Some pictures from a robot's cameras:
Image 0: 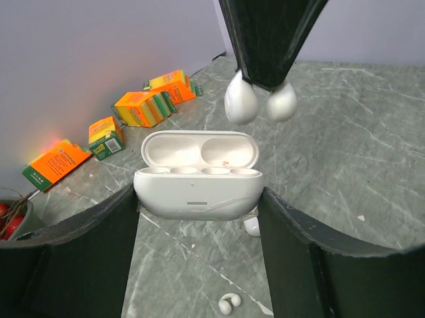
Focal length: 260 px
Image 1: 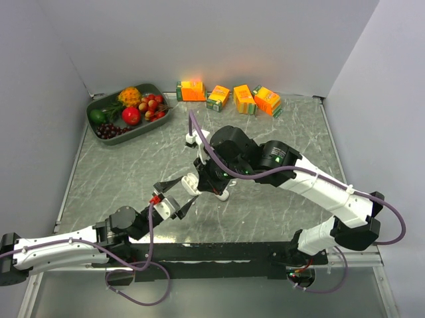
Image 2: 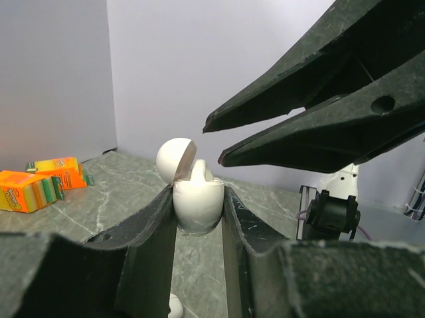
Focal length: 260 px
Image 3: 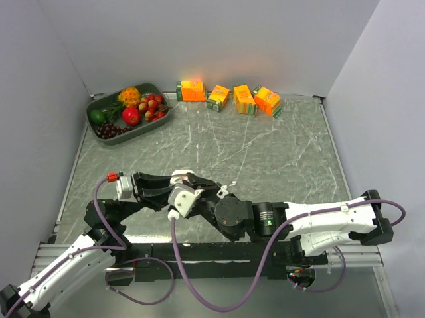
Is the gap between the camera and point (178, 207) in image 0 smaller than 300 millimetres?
Yep
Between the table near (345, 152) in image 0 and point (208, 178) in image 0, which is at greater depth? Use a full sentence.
Checking the table near (345, 152) in image 0 against point (208, 178) in image 0, the farther from the camera turns out to be the table near (345, 152) in image 0.
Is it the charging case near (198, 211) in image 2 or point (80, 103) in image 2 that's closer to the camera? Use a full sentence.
Weighing the charging case near (198, 211) in image 2 against point (80, 103) in image 2 for camera distance, the nearer is the charging case near (198, 211) in image 2.
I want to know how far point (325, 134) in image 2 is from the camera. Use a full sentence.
Relative to the camera, point (325, 134) in image 2 sits at a depth of 122 millimetres.
